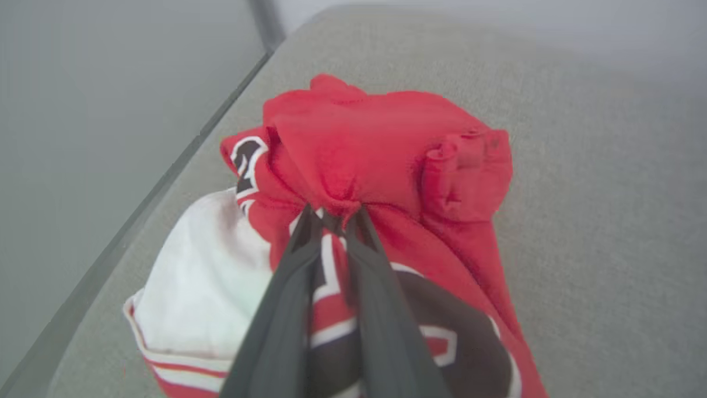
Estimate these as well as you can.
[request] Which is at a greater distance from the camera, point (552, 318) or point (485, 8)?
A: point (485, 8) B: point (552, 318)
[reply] A
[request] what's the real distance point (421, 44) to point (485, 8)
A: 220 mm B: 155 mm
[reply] A
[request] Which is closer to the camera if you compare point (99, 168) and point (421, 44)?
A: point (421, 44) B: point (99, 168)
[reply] A
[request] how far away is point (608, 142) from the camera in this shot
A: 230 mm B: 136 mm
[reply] A
